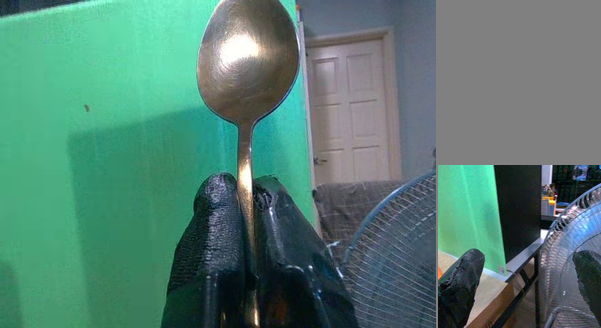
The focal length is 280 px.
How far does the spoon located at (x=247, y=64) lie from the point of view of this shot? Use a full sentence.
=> The spoon located at (x=247, y=64) has a depth from the camera of 11.7 cm.
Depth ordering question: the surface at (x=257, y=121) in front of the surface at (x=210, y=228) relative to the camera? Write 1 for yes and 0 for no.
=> 0
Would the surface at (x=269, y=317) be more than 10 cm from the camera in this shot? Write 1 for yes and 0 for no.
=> 0
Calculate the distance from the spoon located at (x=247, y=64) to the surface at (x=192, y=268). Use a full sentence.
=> The real-world distance between the spoon located at (x=247, y=64) and the surface at (x=192, y=268) is approximately 8.8 cm.
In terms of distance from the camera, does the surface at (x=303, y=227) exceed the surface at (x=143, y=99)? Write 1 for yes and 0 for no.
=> 0
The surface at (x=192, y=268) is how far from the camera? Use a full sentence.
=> The camera sees the surface at (x=192, y=268) at a depth of 6.0 cm.
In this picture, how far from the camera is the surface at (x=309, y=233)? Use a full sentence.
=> The surface at (x=309, y=233) has a depth from the camera of 6.6 cm.
